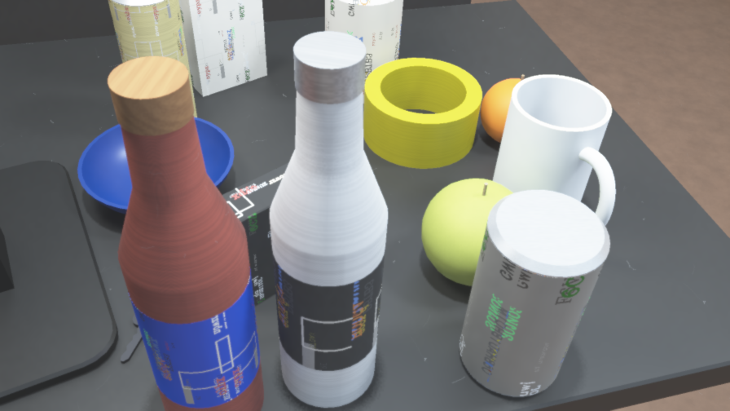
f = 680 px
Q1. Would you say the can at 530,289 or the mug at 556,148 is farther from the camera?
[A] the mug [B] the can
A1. [A] the mug

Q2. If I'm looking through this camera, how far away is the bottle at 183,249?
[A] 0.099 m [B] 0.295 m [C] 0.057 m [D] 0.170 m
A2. [B] 0.295 m

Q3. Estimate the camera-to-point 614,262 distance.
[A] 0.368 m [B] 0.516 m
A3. [B] 0.516 m

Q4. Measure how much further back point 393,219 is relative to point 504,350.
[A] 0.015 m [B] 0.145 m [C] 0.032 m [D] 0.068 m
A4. [B] 0.145 m

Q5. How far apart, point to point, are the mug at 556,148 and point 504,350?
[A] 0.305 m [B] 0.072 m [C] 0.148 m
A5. [C] 0.148 m

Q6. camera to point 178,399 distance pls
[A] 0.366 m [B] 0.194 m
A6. [A] 0.366 m

